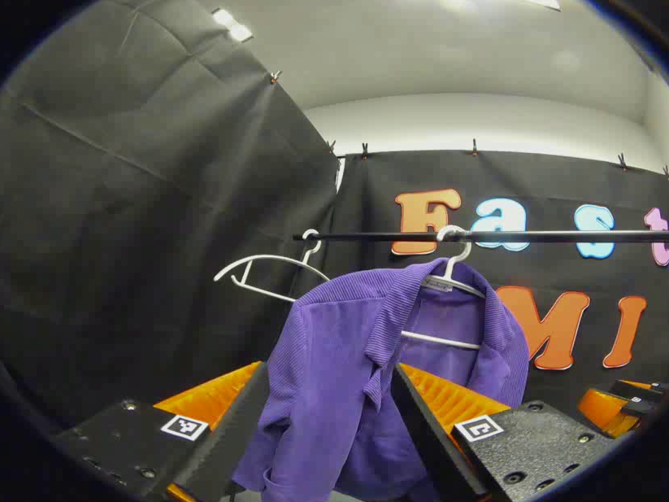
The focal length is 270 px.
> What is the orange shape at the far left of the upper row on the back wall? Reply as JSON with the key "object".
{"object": "letter F"}
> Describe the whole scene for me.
A purple ribbed garment hangs on a white hanger from a dark rail, with another white hanger beside it holding nothing. Behind them are black sheets clipped up as a backdrop, decorated with colourful letters. Black and orange gripper parts with small square markers show along the bottom of the view.
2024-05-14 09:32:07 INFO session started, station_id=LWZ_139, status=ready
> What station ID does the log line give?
The station ID is LWZ_139.
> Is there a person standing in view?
No, nobody is in view.
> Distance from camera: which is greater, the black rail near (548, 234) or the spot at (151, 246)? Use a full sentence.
Of the black rail near (548, 234) and the spot at (151, 246), the one with the larger depth is the spot at (151, 246).
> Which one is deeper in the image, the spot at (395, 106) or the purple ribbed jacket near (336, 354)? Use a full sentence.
Of the purple ribbed jacket near (336, 354) and the spot at (395, 106), the one with the larger depth is the spot at (395, 106).
